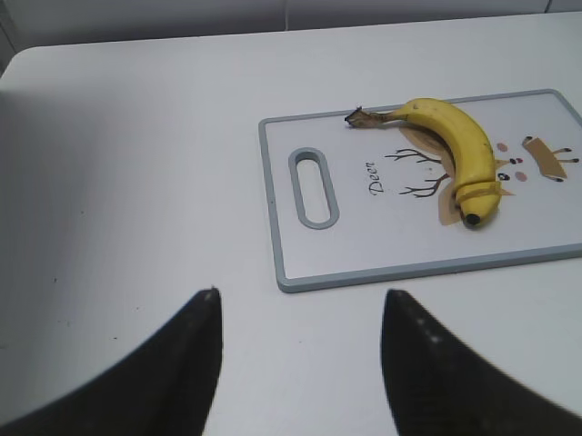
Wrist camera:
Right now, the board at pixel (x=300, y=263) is 10.8 inches from the gripper tips.
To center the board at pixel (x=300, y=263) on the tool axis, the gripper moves 0.1 inches right and 4.5 inches down.
